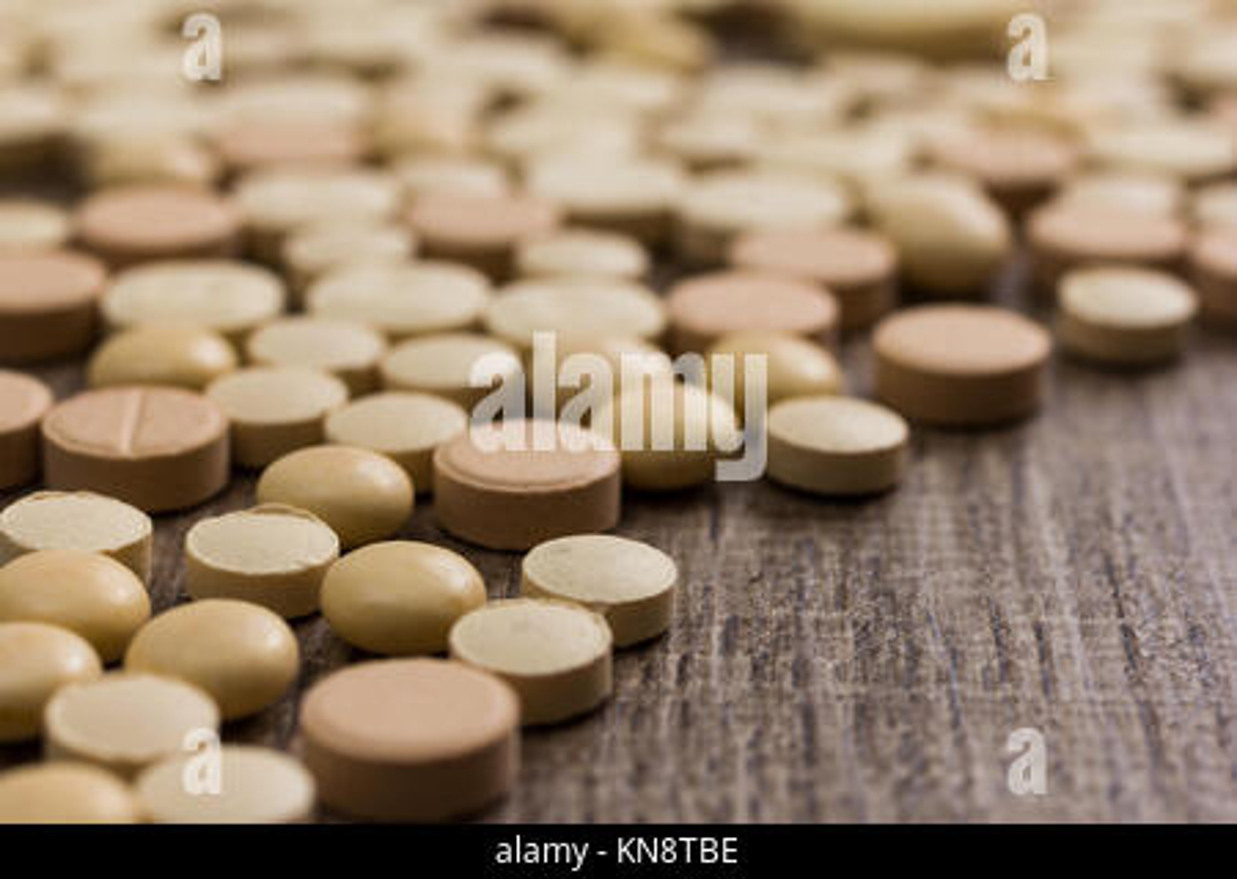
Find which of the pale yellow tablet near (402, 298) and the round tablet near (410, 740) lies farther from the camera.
the pale yellow tablet
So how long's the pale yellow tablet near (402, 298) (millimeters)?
11 millimeters
